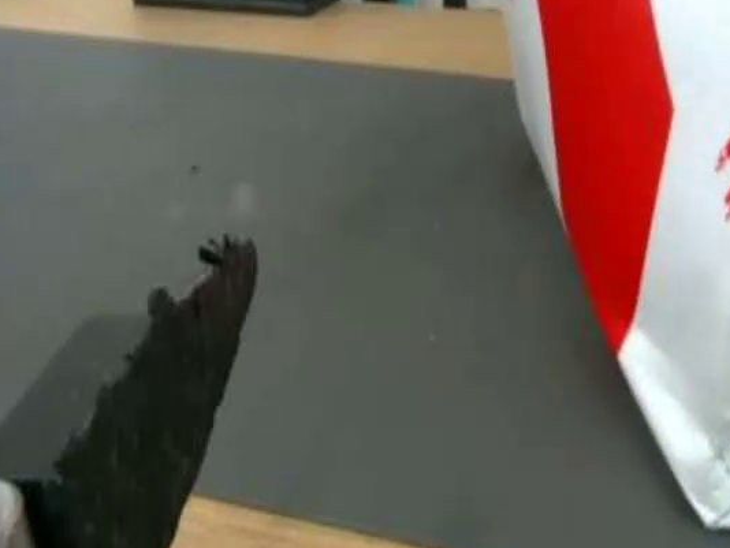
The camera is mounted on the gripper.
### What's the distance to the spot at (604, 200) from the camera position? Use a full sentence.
The estimated depth of the spot at (604, 200) from the camera is 7.9 in.

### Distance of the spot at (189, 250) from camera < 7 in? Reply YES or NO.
NO

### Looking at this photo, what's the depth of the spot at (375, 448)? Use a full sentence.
The spot at (375, 448) lies at roughly 9.0 in from the camera.

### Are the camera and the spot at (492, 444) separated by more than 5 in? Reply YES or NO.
YES

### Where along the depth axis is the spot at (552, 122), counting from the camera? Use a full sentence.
Judging by eye, the spot at (552, 122) is 8.4 in from the camera.

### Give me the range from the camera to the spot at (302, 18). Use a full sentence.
Seen from the camera, the spot at (302, 18) lies at a depth of 29.0 in.

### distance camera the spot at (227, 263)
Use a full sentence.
The spot at (227, 263) appears at a camera distance of 5.1 in.

